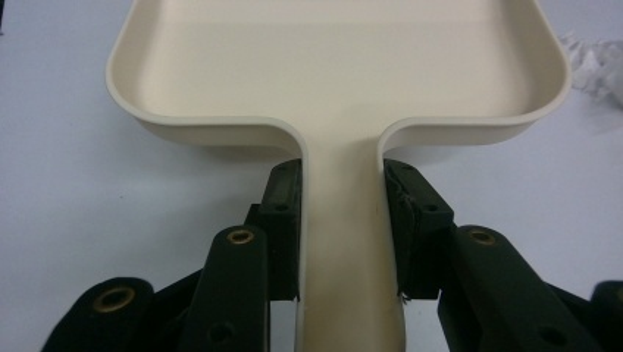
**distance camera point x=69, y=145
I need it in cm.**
About 17.7 centimeters from the camera.

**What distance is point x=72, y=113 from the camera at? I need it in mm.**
The depth is 187 millimeters.

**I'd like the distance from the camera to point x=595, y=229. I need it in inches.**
I'd say 7.0 inches.

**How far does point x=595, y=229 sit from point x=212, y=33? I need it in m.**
0.228 meters or so.

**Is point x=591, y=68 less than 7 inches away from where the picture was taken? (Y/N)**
N.

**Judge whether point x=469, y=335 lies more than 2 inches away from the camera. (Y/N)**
Y.

